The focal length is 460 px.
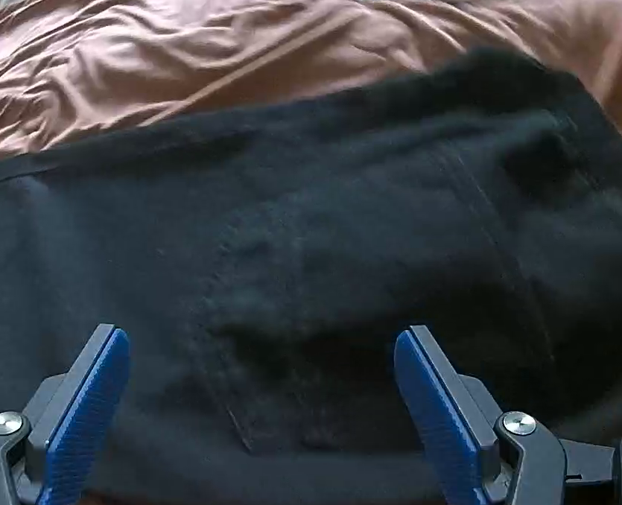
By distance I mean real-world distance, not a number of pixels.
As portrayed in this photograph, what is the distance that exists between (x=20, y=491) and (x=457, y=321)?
21.5 centimetres

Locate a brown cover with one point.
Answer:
(133, 48)

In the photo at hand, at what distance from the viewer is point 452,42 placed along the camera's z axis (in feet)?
1.136

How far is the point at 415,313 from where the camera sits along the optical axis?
239 mm

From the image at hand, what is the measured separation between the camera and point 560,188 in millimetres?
267

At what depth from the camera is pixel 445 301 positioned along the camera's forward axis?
23.9 cm

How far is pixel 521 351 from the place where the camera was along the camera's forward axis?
0.732 ft

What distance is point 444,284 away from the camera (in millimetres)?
239

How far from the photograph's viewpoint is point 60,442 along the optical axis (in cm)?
6.9

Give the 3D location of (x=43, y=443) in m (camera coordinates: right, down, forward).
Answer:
(-0.045, 0.034, 0.067)

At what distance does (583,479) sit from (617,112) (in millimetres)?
349

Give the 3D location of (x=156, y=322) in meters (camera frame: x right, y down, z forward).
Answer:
(-0.089, 0.042, 0.264)

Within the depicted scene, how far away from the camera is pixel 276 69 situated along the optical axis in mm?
379
